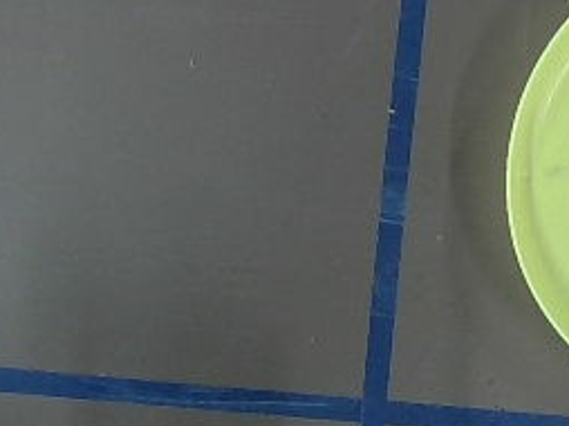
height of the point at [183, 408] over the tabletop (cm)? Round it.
0
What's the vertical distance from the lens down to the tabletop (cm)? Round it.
40
